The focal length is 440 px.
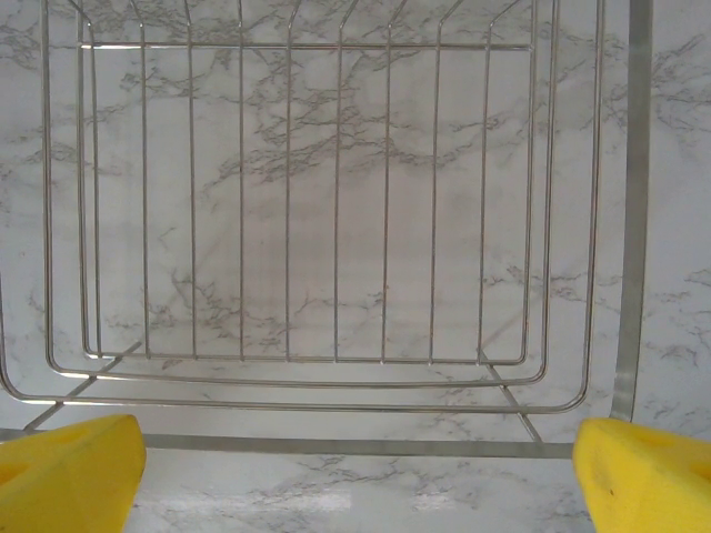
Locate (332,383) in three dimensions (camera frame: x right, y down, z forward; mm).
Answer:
(-15, 78, 299)

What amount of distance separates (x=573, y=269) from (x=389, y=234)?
0.417ft

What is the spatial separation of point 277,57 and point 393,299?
7.09 inches

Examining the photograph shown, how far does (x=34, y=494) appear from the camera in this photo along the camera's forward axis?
0.065 meters

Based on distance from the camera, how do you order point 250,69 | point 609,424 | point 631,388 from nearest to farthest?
point 609,424 → point 631,388 → point 250,69

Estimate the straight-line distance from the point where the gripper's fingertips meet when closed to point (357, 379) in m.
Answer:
0.211

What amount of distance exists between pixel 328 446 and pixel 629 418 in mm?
134

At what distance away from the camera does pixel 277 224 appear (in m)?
0.296

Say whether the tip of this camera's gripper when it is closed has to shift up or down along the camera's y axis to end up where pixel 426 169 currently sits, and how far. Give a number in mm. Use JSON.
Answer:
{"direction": "up", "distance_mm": 104}

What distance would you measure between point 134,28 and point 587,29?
11.86 inches

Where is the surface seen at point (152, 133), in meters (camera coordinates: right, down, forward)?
(-0.137, -0.092, 0.294)

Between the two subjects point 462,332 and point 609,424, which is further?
point 462,332

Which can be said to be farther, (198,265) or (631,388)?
(198,265)

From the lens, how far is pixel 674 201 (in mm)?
291

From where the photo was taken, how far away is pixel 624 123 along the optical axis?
0.947 feet

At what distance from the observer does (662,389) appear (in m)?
0.298

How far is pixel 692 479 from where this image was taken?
0.212 feet

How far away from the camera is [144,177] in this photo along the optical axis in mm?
295

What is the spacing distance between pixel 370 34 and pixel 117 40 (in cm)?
17.0

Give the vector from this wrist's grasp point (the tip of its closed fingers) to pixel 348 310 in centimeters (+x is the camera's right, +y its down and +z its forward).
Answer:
(-0.5, -0.9, 20.5)

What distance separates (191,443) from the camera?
0.633 ft

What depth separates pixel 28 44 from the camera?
0.958 feet

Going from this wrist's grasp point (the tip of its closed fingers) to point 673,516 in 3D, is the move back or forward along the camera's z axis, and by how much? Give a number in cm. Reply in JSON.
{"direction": "back", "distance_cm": 2.7}

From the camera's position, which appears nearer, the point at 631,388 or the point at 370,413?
the point at 631,388

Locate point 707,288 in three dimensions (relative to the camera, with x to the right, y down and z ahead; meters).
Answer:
(0.239, 0.012, 0.294)

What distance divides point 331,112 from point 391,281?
120 mm

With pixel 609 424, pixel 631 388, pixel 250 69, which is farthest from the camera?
pixel 250 69
